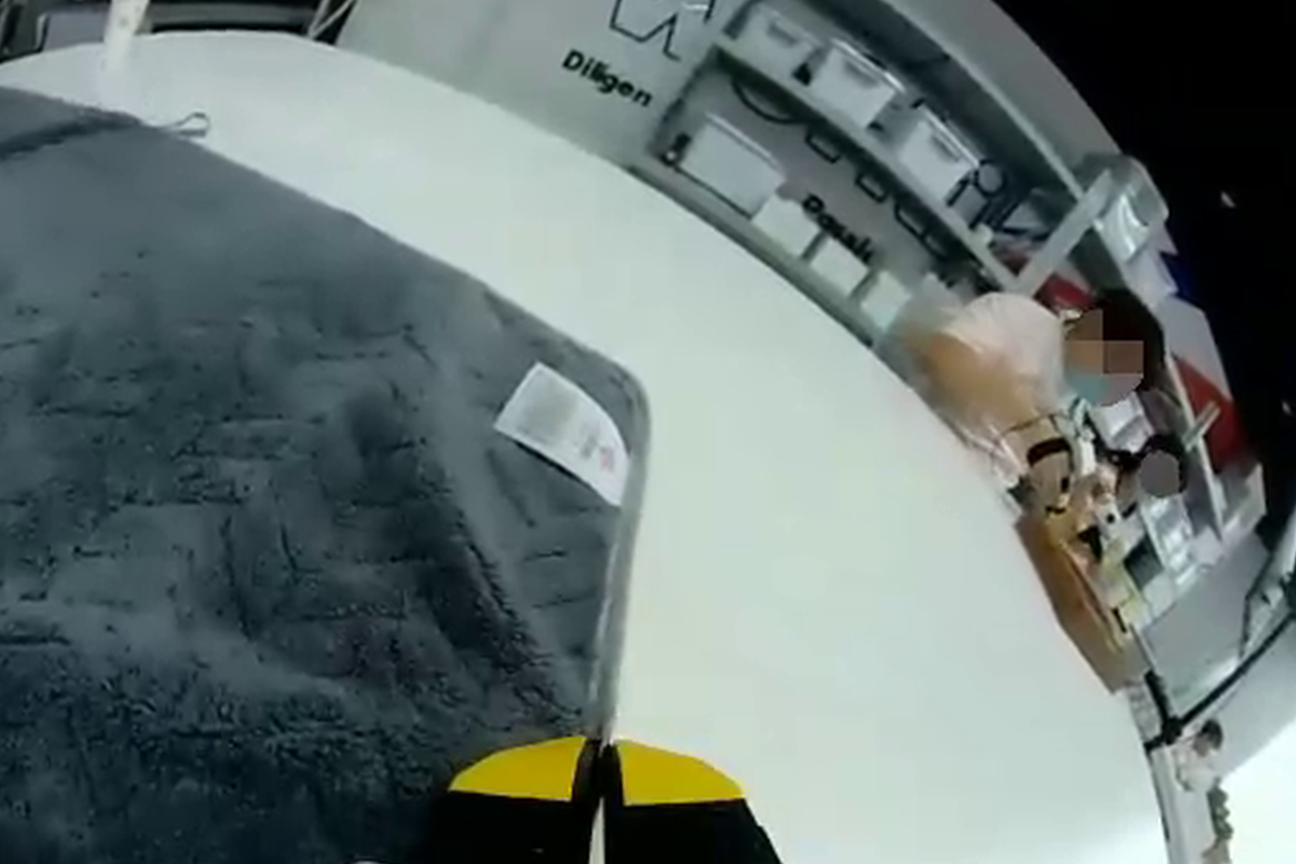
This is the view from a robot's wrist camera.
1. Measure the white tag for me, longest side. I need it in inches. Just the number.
1.9
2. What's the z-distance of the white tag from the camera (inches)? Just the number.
7.4
